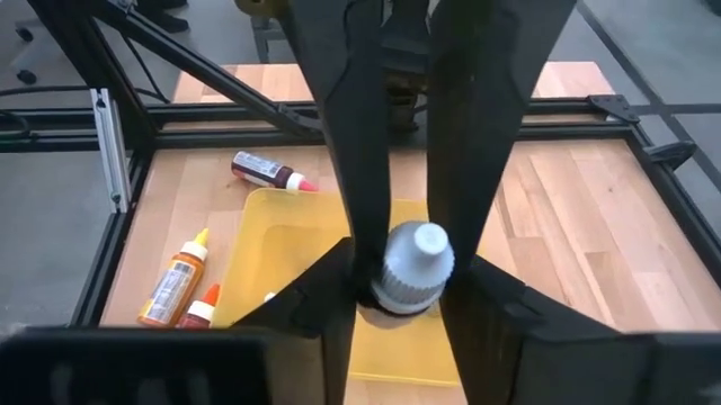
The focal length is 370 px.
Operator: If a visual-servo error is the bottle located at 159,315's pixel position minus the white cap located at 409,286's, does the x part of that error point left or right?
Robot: left
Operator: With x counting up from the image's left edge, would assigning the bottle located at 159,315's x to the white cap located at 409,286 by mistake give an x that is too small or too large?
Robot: too small
